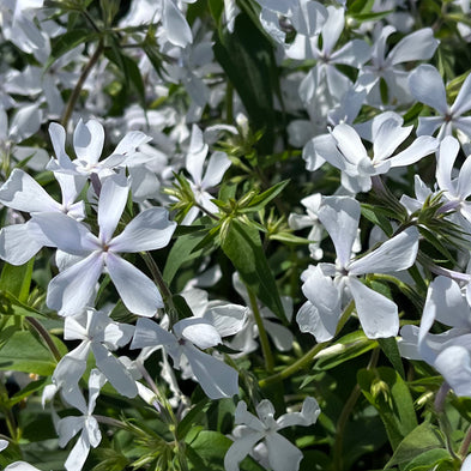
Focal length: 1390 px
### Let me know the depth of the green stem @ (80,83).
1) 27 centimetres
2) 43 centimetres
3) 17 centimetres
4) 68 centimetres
2

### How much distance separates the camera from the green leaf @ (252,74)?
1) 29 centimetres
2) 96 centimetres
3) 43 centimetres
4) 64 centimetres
3

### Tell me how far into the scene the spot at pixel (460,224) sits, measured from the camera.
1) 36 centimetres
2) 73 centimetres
1

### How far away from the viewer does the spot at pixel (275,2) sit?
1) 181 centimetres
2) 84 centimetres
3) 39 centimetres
3

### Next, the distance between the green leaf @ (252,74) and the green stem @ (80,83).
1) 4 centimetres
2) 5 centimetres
2

